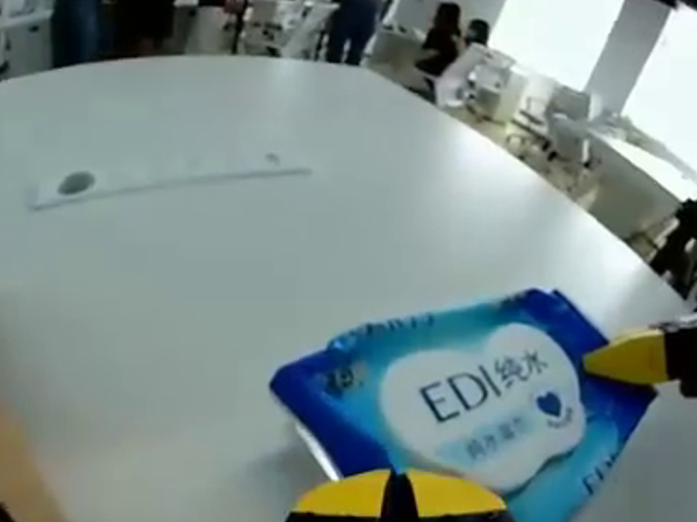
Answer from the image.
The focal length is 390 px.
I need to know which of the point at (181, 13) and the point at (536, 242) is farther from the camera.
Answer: The point at (181, 13).
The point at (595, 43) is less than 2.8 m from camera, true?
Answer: No.
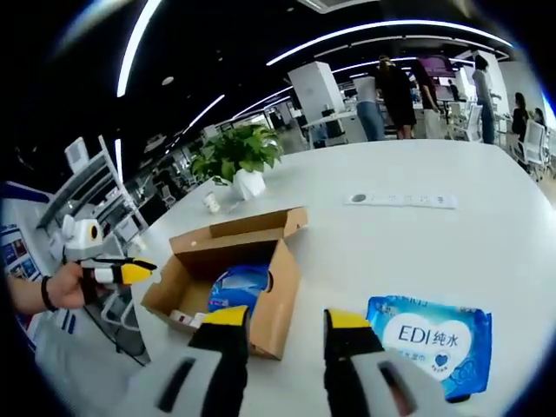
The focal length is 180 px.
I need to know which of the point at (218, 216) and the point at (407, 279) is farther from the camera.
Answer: The point at (218, 216).
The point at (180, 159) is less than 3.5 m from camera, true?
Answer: No.
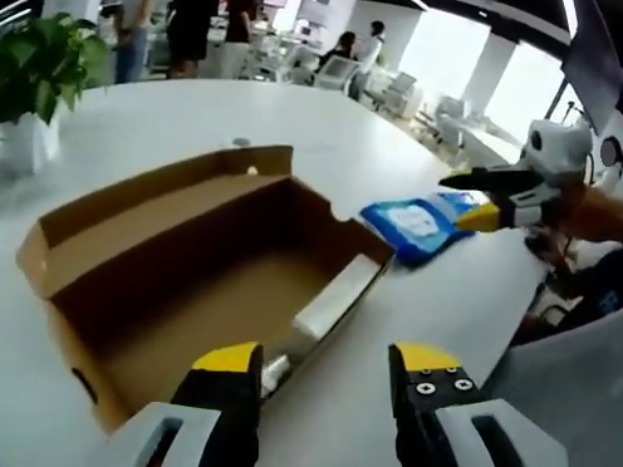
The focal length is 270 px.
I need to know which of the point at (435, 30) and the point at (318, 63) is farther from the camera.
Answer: The point at (435, 30).
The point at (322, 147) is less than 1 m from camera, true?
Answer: Yes.
